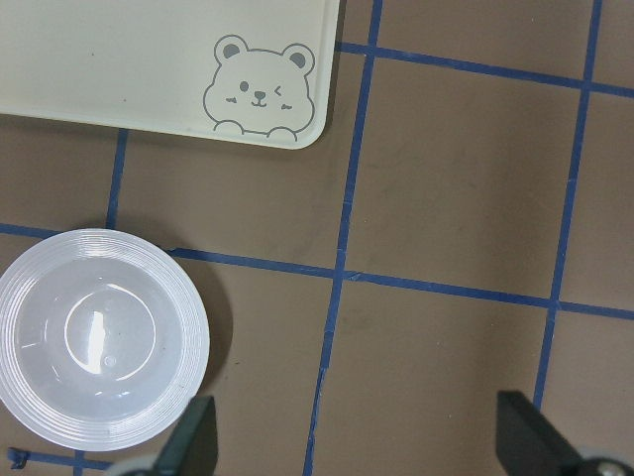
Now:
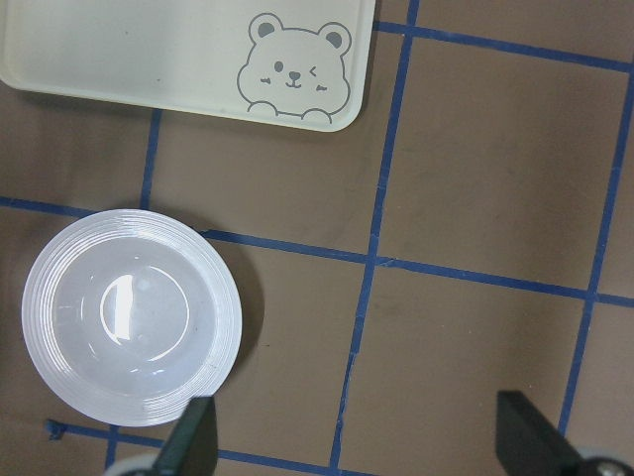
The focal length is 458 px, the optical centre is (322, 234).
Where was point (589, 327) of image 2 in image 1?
[553, 336]
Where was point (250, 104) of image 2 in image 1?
[216, 123]
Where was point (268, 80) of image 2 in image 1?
[234, 100]
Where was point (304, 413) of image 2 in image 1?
[275, 431]
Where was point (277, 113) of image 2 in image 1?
[243, 132]
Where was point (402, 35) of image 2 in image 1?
[364, 55]
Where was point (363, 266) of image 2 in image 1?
[330, 280]
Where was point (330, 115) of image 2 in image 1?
[295, 133]
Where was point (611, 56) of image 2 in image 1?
[563, 74]
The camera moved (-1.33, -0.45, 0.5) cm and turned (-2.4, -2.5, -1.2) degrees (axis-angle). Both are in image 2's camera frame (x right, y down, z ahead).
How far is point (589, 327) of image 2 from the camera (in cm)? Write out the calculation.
Match in image 1: (553, 336)
Lens distortion: small
Without the rotation = (553, 336) rotated by (2.4, 2.5, 1.2) degrees = (574, 323)
Parallax in x = 574 − 589 = -15 px
Pixels from centre = 574 − 322 = 252 px
Depth = (focal length × move right − pixels from centre × move ahead) / parallax = (458 × (-1.33) − 252 × 0.5) / (-15) = (-609.14 − 126) / (-15) = -735.14 / (-15) = 49.0 cm
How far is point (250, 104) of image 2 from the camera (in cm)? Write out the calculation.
Match in image 1: (216, 123)
Lens distortion: small
Without the rotation = (216, 123) rotated by (2.4, 2.5, 1.2) degrees = (238, 102)
Parallax in x = 238 − 250 = -12 px
Pixels from centre = 238 − 322 = -84 px
Depth = (focal length × move right − pixels from centre × move ahead) / parallax = (458 × (-1.33) − (-84) × 0.5) / (-12) = (-609.14 − (-42)) / (-12) = -567.14 / (-12) = 47.3 cm
